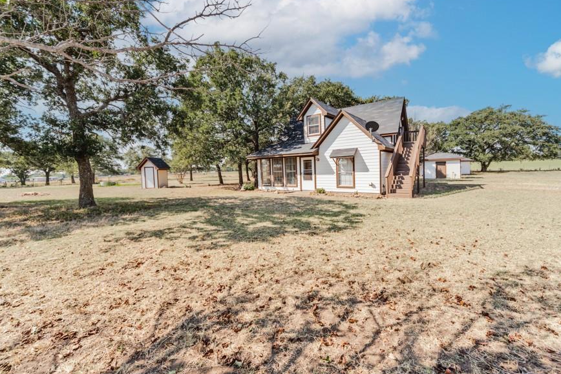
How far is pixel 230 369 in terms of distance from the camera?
2636 millimetres

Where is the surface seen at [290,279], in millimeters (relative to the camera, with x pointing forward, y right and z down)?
(4562, 189, 1616)

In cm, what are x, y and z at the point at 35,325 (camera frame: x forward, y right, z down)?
(347, -314, 178)

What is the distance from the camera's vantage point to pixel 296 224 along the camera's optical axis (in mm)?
8569

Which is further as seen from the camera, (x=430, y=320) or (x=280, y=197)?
(x=280, y=197)

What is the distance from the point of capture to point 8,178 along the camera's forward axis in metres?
55.2

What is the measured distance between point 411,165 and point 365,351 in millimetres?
13401

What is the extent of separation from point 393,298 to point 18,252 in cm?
849

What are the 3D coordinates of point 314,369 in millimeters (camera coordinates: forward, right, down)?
(2581, 343, 1804)

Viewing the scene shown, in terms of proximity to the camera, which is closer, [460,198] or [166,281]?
[166,281]

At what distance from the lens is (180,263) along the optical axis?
5487mm

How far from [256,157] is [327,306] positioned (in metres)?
17.6

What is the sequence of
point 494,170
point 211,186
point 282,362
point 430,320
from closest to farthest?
point 282,362 < point 430,320 < point 211,186 < point 494,170

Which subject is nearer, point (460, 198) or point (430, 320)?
point (430, 320)

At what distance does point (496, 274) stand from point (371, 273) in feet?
7.21

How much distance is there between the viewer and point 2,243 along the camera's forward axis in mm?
7295

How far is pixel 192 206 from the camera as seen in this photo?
44.2ft

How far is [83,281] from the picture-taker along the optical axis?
4.68 metres

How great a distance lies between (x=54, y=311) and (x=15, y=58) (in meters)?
10.7

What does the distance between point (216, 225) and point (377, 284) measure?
5.85 meters

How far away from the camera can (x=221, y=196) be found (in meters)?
17.9

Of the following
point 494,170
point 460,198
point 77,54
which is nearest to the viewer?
point 77,54

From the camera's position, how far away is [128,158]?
6492 centimetres
